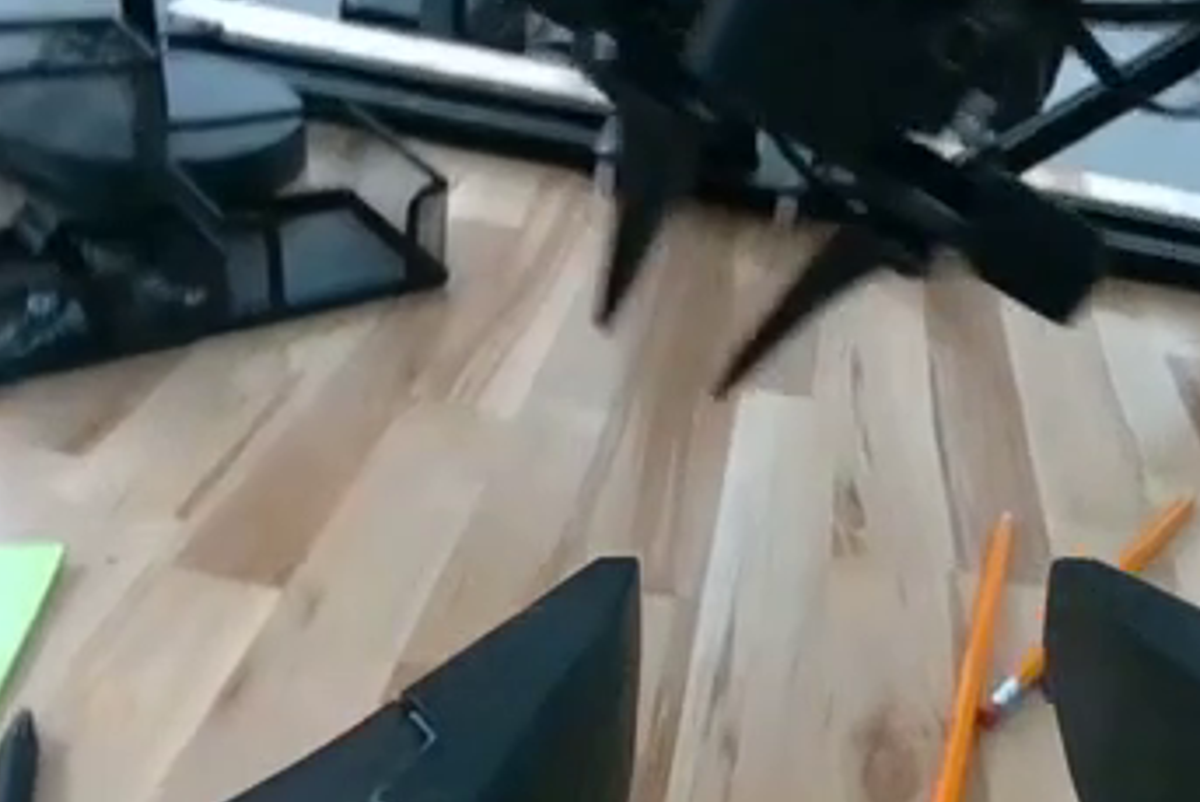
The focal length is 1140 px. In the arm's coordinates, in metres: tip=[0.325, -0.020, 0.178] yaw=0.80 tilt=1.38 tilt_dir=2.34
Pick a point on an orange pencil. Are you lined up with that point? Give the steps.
Orange pencil: pixel (1002, 534)
Spot straight below the gripper: below the image
Offset right in the image ≈ 0.116 m
Offset up in the image ≈ 0.280 m
Image right, in the arm's axes = (cos(yaw), sin(yaw)) = (cos(0.80), sin(0.80)) = (0.697, 0.717)
Image up, in the arm's axes = (-sin(yaw), cos(yaw)) = (-0.717, 0.697)
Move = offset right × image right + offset up × image up = 0.116 × (0.697, 0.717) + 0.280 × (-0.717, 0.697) = (-0.120, 0.278) m
New position = tip + move = (0.325, -0.020) + (-0.120, 0.278) = (0.205, 0.258) m
Distance to move = √((-0.120)² + 0.278²) = 0.303 m
Lined up (within 0.02 m)? 0.303 ≥ 0.02, so no
